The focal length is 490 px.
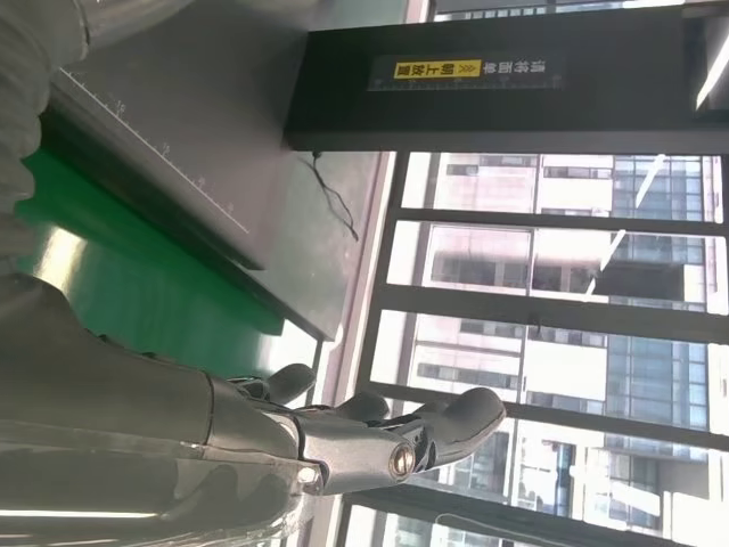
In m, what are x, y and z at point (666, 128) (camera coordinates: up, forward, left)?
(0.126, 0.422, -0.263)

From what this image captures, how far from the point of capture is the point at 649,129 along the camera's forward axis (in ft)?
1.399

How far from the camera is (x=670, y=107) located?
0.426 metres

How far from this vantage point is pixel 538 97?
46.8 centimetres

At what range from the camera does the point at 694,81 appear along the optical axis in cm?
42.7

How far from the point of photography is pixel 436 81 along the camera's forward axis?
0.508 metres

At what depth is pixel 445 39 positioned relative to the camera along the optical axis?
0.521 meters

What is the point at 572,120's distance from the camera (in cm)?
45.1

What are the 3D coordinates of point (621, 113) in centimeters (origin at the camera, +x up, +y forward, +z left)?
(14.4, 43.8, -23.1)

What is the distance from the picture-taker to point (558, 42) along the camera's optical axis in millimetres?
481

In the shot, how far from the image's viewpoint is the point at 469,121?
0.483 m

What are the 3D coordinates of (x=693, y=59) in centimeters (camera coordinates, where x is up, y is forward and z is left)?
(19.1, 43.3, -29.3)
